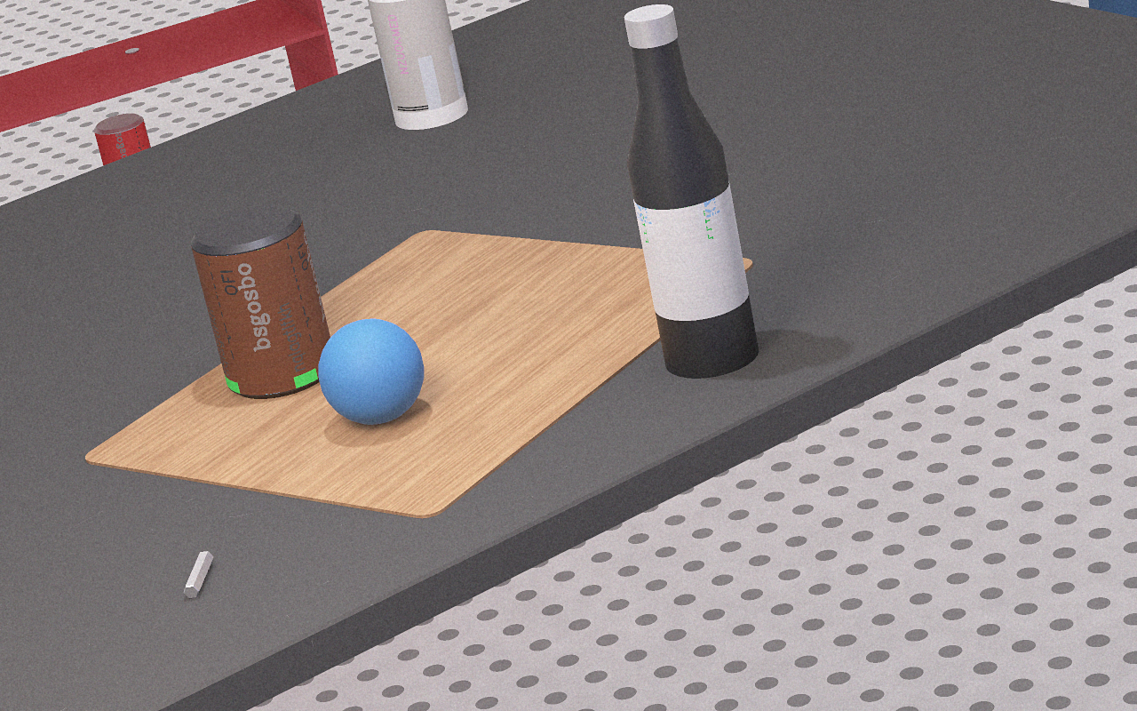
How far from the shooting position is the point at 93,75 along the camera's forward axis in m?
3.750

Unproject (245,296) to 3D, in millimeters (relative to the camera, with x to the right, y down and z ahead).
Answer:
(-208, -38, 1871)

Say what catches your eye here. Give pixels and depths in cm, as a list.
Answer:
- ball (370, 371): 179.6 cm

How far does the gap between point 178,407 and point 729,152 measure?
1.606 feet

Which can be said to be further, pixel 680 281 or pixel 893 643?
pixel 893 643

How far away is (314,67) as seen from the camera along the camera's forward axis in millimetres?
3856

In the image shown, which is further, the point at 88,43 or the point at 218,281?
the point at 88,43

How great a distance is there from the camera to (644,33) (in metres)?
1.737

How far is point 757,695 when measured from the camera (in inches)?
124.80

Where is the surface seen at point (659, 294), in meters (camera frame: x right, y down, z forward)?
(0.057, -0.038, 1.803)

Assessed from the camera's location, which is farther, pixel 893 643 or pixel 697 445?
pixel 893 643

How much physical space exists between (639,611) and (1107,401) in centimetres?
69.7

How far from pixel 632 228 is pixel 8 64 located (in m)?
4.124

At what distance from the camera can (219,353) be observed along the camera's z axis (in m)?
1.912

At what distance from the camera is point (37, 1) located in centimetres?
638.8

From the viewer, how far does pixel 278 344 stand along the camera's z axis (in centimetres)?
188.6

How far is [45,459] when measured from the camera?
1889 mm

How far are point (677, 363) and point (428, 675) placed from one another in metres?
1.586
